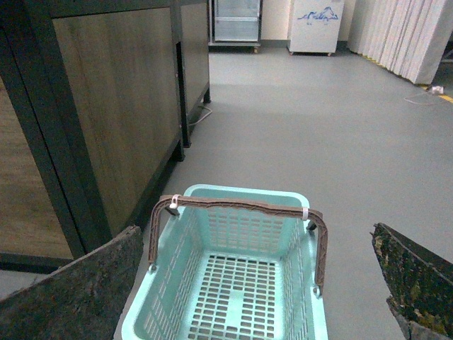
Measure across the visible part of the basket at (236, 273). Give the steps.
Real size ≈ 27.3 cm
Edges: (150, 262), (324, 262)
Size in pixels = 324 - 150 = 174 px
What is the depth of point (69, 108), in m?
0.45
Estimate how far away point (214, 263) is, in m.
0.72
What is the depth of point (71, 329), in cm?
6.9
